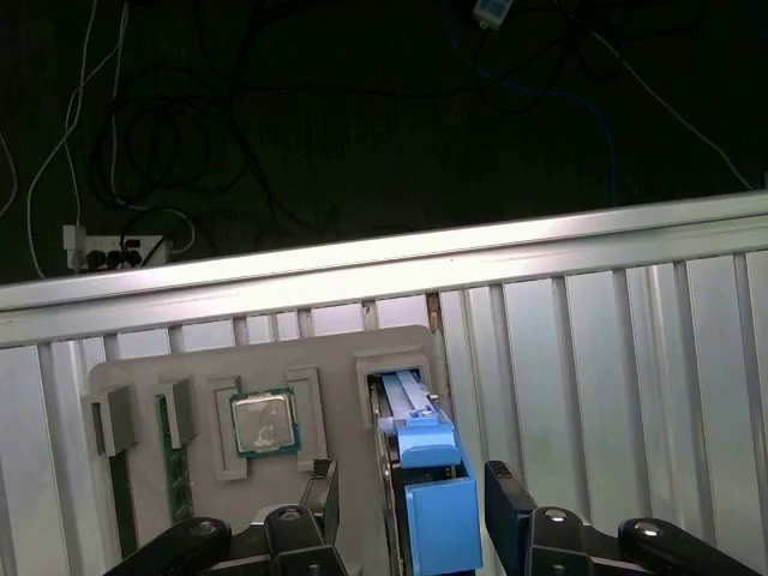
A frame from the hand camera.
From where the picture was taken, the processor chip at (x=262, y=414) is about 11 inches away.
